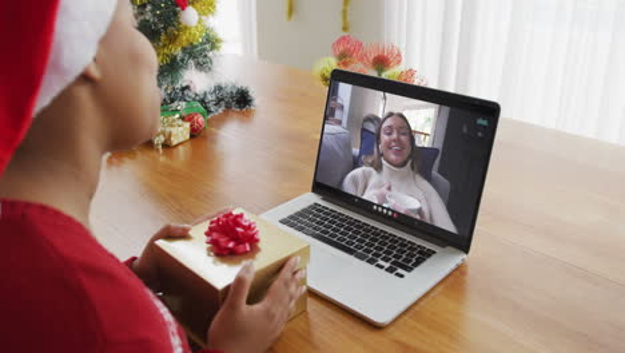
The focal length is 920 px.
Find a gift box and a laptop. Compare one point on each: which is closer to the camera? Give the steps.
Gift box: pixel (217, 273), depth ≈ 132.8 cm
Laptop: pixel (393, 209), depth ≈ 158.8 cm
Depths: 132.8 < 158.8
Closer: gift box
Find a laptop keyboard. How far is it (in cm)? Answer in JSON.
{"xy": [359, 240], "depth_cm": 156.1}
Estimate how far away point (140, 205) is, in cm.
172.1
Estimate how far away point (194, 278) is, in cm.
133.3
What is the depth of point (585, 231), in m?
1.62
